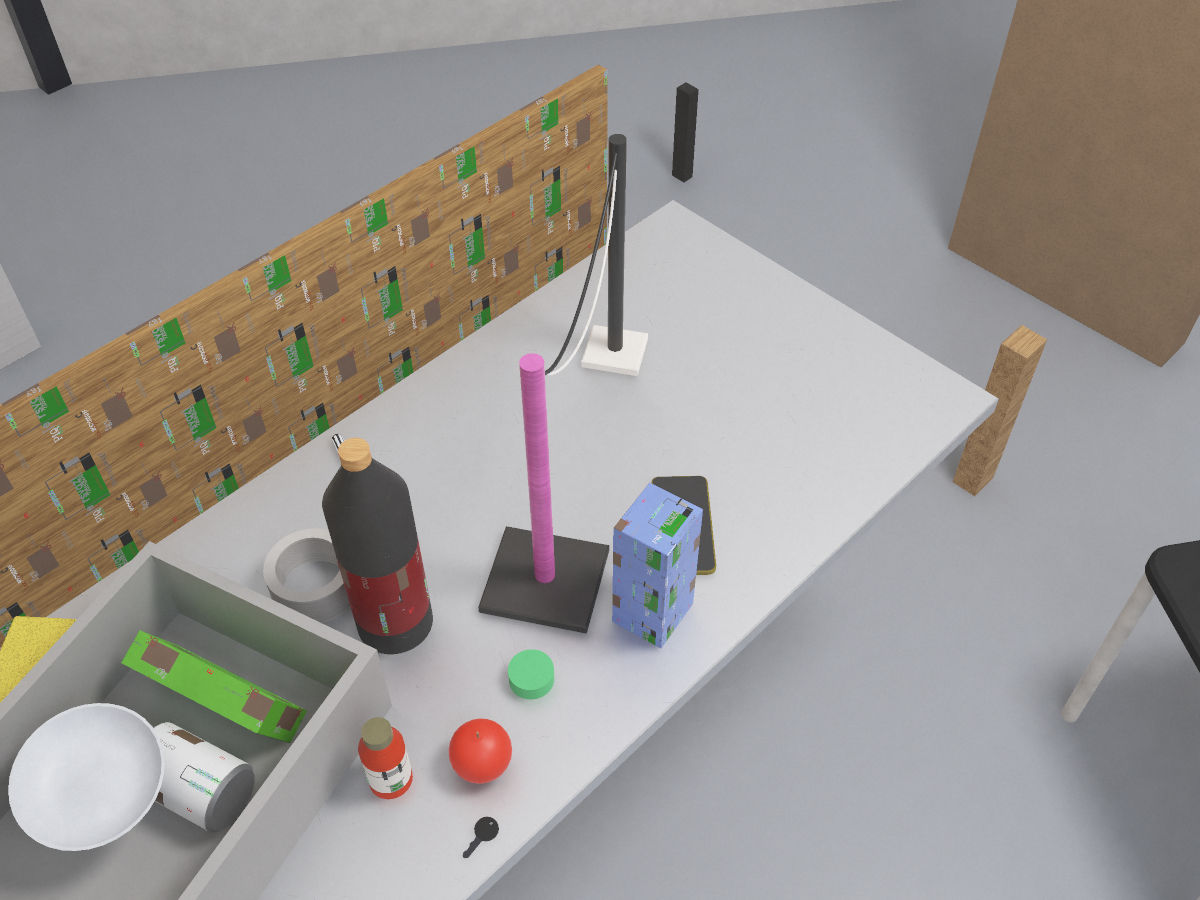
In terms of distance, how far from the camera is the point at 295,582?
1.466 metres

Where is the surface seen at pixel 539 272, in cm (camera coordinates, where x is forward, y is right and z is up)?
(204.7, -10.1, 29.5)

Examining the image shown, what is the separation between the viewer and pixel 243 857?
1161mm

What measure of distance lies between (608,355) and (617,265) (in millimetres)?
157

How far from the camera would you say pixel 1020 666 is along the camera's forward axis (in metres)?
2.182

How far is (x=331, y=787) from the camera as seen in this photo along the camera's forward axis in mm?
1290

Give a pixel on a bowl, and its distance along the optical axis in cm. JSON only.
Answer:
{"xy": [86, 777], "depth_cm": 122.9}

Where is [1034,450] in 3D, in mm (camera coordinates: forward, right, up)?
(2502, 882, -1)

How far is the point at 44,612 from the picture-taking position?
5.420 feet

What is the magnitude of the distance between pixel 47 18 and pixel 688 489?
2.528 m

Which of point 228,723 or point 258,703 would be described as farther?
point 228,723

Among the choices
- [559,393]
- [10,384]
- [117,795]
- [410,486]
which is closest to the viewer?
[117,795]

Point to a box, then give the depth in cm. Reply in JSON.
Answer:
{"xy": [214, 687], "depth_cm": 127.5}

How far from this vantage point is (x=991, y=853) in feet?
6.447

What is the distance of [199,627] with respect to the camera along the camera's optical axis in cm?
142.2

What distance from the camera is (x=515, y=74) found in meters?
3.361

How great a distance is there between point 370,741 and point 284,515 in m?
0.410

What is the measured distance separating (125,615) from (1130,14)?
200.5cm

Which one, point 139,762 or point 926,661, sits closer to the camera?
point 139,762
